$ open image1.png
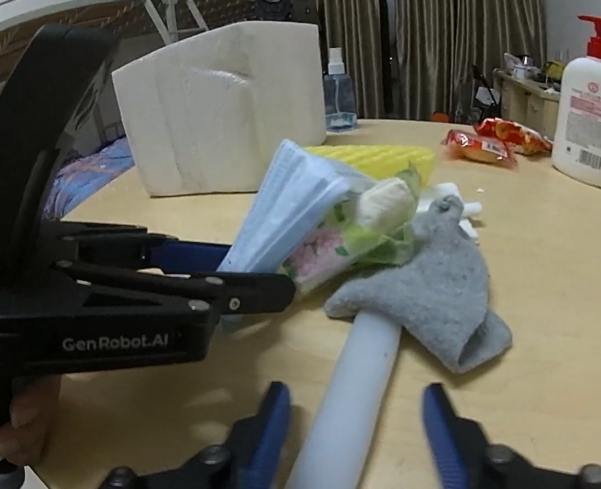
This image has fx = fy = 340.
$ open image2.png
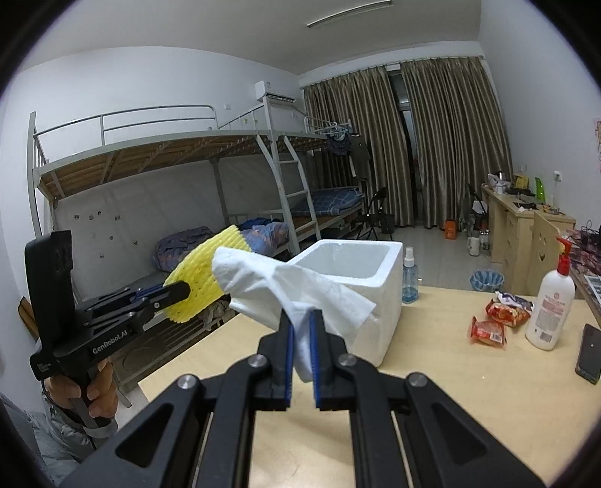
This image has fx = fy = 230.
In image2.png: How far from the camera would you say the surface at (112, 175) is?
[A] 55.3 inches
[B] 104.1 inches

[A]

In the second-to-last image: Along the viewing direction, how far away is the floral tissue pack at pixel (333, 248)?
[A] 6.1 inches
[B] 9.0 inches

[A]

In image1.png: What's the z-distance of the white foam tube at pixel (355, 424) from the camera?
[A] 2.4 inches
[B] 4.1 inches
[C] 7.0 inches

[B]

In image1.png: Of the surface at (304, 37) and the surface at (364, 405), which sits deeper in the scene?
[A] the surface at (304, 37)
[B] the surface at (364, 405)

[A]

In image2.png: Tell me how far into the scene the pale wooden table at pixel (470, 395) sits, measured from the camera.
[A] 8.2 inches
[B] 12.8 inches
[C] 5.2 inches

[A]

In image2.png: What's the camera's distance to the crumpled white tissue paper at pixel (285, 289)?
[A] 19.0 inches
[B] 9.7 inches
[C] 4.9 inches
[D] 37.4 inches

[C]

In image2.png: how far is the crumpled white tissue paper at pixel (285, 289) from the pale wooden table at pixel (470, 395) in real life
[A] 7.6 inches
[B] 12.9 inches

[B]

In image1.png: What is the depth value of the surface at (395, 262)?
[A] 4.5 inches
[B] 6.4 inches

[B]

